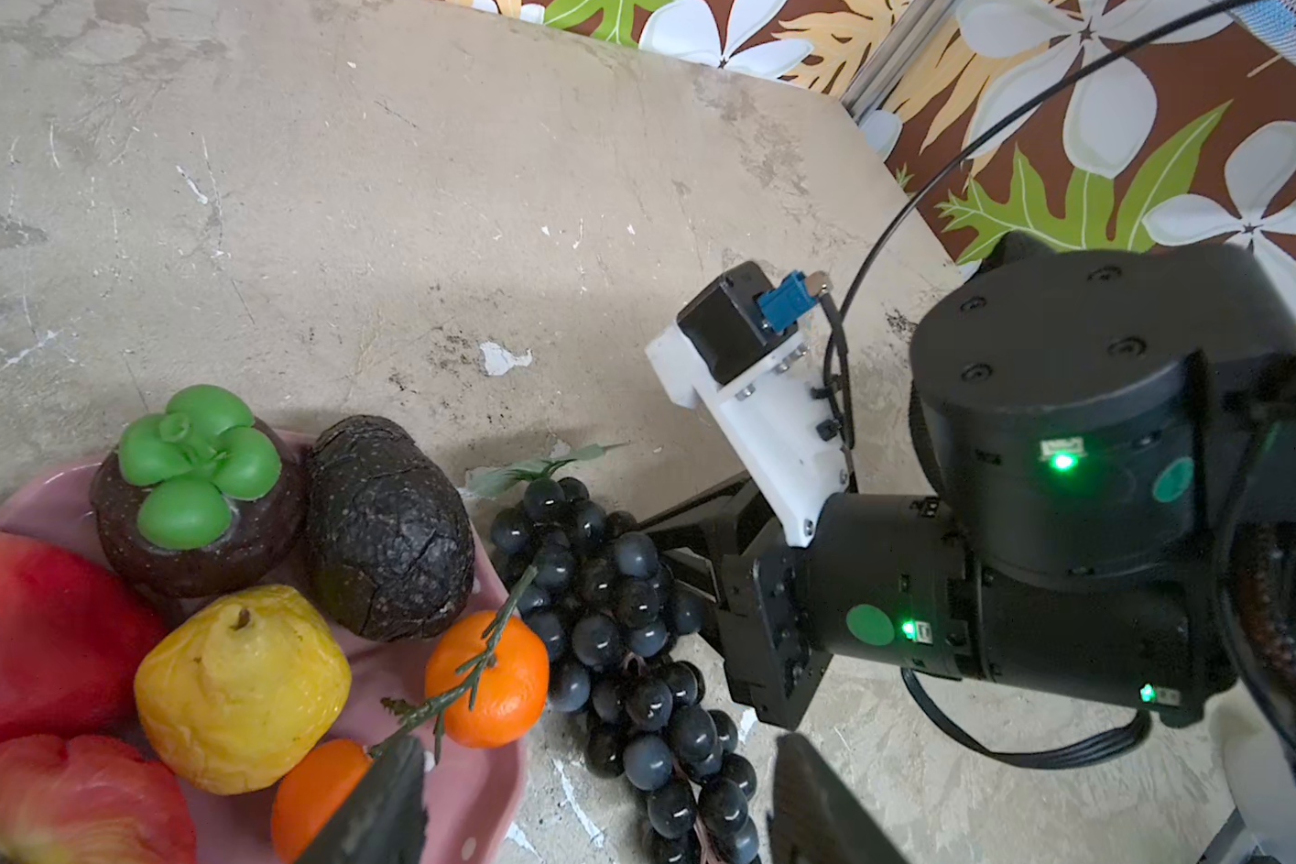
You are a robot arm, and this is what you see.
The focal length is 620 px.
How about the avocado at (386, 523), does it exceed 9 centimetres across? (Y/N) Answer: N.
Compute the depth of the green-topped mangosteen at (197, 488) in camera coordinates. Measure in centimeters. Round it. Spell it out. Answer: Eighteen centimetres.
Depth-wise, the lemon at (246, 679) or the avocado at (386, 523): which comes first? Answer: The lemon.
